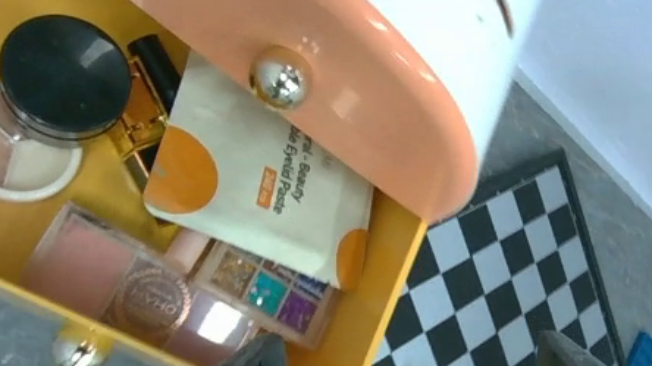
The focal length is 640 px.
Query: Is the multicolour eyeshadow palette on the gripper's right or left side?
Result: Left.
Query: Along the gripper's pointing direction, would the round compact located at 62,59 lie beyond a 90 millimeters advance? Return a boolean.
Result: True
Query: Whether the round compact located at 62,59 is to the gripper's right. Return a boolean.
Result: False
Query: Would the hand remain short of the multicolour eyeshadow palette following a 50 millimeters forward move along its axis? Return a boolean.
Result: True
